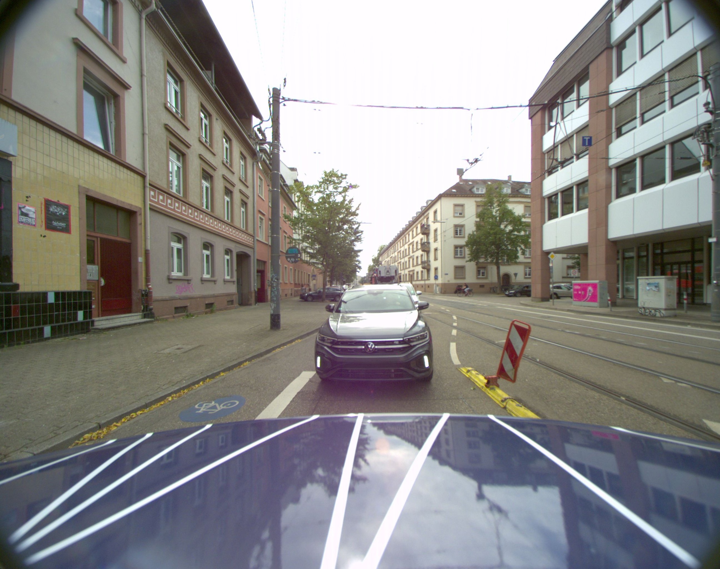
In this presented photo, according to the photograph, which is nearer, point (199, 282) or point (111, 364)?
point (111, 364)

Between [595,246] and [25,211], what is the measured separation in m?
23.2

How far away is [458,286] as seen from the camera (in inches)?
1534

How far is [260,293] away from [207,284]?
29.6 feet

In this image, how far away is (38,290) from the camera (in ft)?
18.9

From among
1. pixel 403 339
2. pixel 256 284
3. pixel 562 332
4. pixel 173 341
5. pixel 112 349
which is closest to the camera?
pixel 403 339

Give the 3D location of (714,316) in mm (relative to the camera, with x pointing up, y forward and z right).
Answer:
(-1029, 8835, 12348)

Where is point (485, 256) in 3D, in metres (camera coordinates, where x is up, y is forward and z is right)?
(4.26, 34.70, 17.09)

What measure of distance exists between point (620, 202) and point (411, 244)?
4599cm

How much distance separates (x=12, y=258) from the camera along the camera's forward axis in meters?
5.33

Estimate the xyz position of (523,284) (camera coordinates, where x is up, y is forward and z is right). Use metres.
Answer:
(0.48, 39.19, 25.07)

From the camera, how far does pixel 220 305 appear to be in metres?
13.6

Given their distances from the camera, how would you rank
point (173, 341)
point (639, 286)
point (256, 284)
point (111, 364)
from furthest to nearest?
1. point (256, 284)
2. point (639, 286)
3. point (173, 341)
4. point (111, 364)

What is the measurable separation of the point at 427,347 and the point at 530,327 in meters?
7.89

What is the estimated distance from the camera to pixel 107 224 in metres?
8.37

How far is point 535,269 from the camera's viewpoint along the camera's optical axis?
779 inches

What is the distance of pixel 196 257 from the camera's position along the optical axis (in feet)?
38.2

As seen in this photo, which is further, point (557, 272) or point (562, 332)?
point (557, 272)

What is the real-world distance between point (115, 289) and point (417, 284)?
50.1 metres

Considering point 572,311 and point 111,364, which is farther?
point 572,311

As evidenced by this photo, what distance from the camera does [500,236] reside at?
1204 inches

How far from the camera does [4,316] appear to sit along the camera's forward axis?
16.8 ft

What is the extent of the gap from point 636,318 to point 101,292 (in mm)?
19889
